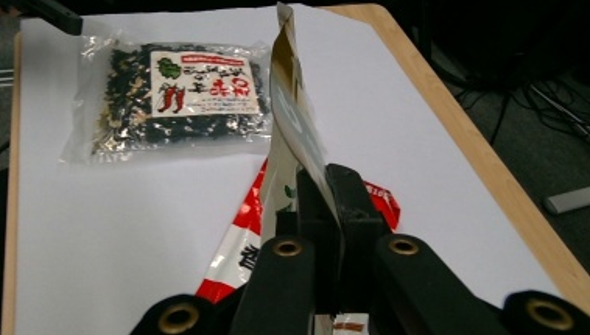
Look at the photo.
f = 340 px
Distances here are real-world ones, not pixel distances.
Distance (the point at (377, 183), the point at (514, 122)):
1.491 m
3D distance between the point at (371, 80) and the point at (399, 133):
0.099 m
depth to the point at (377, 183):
0.405 m
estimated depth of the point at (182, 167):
0.369 m
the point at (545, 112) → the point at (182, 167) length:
1.864 m
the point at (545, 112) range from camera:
1.633 m
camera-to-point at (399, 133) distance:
0.454 m
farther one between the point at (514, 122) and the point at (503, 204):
the point at (514, 122)
